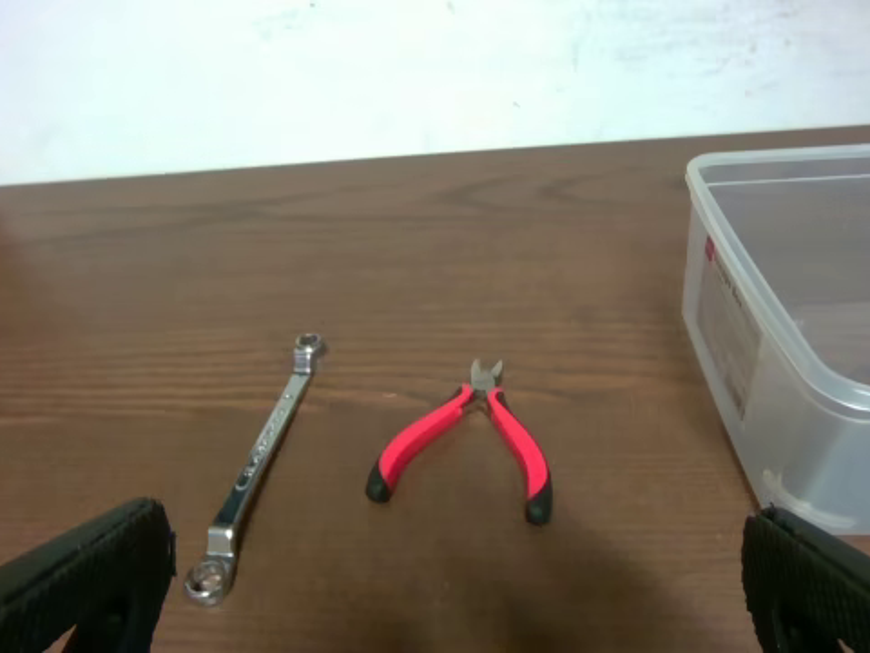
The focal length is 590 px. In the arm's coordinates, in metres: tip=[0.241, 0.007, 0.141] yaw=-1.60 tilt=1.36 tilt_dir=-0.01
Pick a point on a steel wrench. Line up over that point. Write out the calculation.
Steel wrench: pixel (256, 468)
Going straight down, the gripper lands: below the picture
Gap right in the picture ≈ -0.114 m
Gap up in the picture ≈ 0.135 m
Picture right, in the arm's axes = (cos(yaw), sin(yaw)) = (cos(-1.60), sin(-1.60)) = (-0.029, -1.000)
Picture up, in the arm's axes = (-sin(yaw), cos(yaw)) = (1.000, -0.029)
Move = gap right · picture right + gap up · picture up = -0.114 · (-0.029, -1.000) + 0.135 · (1.000, -0.029) = (0.138, 0.110) m
Goal = tip + move = (0.241, 0.007) + (0.138, 0.110) = (0.379, 0.117) m
Distance to move = √(0.138² + 0.110²) = 0.176 m
Lined up before moving (within 0.02 m)? 0.176 ≥ 0.02, so no
